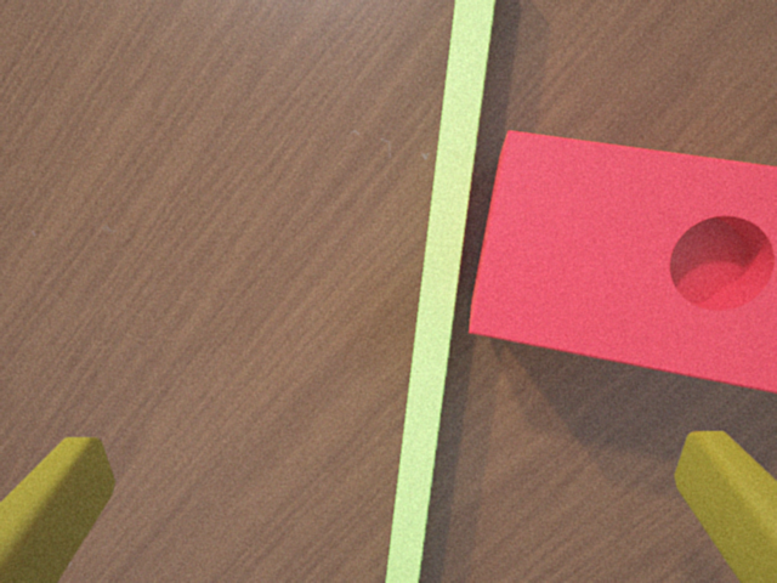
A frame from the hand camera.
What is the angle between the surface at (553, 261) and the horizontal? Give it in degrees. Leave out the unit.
0
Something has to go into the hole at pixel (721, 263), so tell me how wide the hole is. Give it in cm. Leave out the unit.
1.8
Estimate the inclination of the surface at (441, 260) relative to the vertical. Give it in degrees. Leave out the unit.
90
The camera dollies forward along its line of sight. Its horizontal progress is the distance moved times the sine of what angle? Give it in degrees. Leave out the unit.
13
